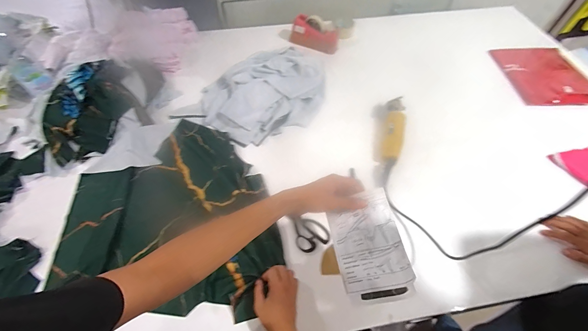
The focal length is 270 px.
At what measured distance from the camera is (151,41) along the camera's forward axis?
3.404ft

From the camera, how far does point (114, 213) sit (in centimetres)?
71.2

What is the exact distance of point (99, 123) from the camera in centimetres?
81.8

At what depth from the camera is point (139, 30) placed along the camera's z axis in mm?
1056

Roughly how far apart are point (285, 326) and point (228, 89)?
0.683 m

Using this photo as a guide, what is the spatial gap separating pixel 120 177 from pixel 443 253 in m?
0.869

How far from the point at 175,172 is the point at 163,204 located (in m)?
0.104

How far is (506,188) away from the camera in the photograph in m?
0.743

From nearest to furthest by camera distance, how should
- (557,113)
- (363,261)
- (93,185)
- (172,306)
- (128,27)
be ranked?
(363,261) → (172,306) → (93,185) → (557,113) → (128,27)

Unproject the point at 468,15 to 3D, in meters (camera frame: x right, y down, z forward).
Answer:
(0.846, -0.730, 1.315)

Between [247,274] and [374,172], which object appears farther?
[374,172]

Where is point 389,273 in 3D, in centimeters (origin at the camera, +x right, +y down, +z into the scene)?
(15.5, 17.6, 44.2)

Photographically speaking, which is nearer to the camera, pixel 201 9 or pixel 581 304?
pixel 581 304

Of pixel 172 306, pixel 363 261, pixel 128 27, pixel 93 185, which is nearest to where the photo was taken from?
pixel 363 261

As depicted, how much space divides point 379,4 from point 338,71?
821 mm

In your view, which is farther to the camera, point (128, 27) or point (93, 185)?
point (128, 27)

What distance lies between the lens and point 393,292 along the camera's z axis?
44.0 cm

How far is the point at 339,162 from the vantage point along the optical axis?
2.704ft

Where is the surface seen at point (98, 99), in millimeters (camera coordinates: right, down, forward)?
(-586, -198, 811)

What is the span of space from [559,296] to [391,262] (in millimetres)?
516

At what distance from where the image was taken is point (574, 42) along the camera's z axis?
1.863 metres

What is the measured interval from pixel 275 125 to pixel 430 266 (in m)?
0.576

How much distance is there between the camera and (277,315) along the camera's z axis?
1.747 ft
